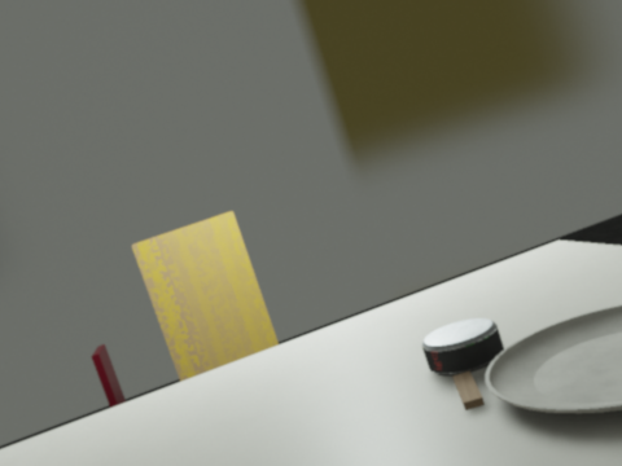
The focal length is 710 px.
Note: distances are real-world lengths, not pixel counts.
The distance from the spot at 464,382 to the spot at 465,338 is 5.9 centimetres.
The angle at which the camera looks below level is 5 deg.
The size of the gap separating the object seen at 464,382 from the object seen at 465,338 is 1.3 centimetres.
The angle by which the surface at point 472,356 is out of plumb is 0 deg.
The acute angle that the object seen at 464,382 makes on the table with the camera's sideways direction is 86 deg.
